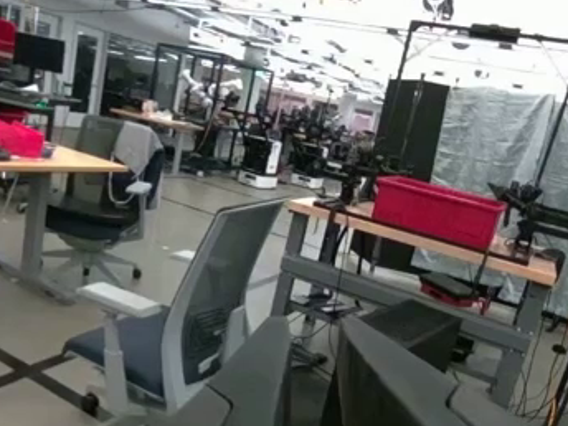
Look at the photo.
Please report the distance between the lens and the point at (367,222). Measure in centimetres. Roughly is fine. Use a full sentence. From where the picture was taken, the point at (367,222) is about 244 centimetres away.
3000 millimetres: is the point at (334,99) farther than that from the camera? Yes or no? Yes.
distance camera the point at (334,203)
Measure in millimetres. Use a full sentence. The estimated depth of the point at (334,203) from the camera is 2633 millimetres.
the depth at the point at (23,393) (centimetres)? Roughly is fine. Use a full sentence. From where the picture was taken, the point at (23,393) is about 194 centimetres away.
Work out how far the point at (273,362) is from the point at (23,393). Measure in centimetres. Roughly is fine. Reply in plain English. Straight-line distance, the point at (273,362) to the point at (23,393): 221 centimetres.
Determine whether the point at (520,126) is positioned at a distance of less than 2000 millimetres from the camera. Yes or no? No.
